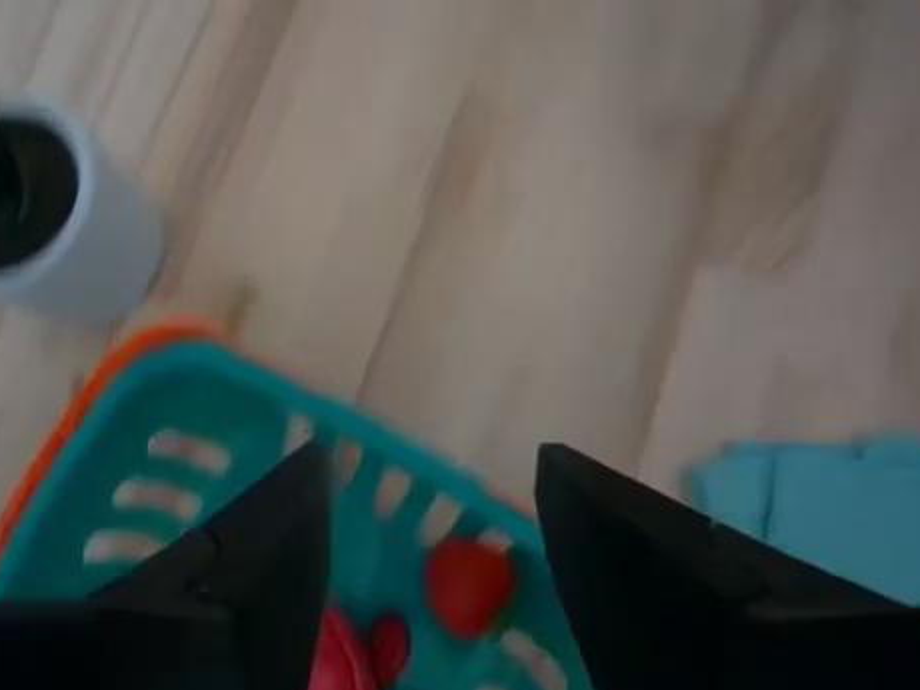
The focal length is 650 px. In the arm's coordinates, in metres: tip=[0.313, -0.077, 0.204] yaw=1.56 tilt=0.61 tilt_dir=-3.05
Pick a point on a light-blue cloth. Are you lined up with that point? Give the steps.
Light-blue cloth: at (885, 509)
Where the gripper would land if lowered straight down: (431, 516)
Gap right in the image ~ 0.199 m
Gap up in the image ~ 0.001 m
Image right, in the arm's axes = (cos(yaw), sin(yaw)) = (cos(1.56), sin(1.56)) = (0.011, 1.000)
Image up, in the arm's axes = (-sin(yaw), cos(yaw)) = (-1.000, 0.011)
Move = gap right * image right + gap up * image up = 0.199 * (0.011, 1.000) + 0.001 * (-1.000, 0.011) = (0.001, 0.199) m
Goal = tip + move = (0.313, -0.077) + (0.001, 0.199) = (0.314, 0.122) m
Length of the move = sqrt(0.001**2 + 0.199**2) = 0.199 m
Lined up (within 0.02 m)? 0.199 >= 0.02, so no
